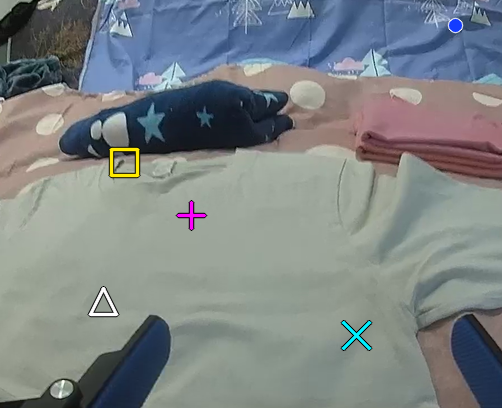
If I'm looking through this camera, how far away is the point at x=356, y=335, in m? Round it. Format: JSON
{"value_m": 0.19}
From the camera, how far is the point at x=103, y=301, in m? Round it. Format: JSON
{"value_m": 0.24}
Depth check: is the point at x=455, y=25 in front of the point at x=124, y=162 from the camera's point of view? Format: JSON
{"value": false}
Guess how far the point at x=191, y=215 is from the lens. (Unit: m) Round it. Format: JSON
{"value_m": 0.32}
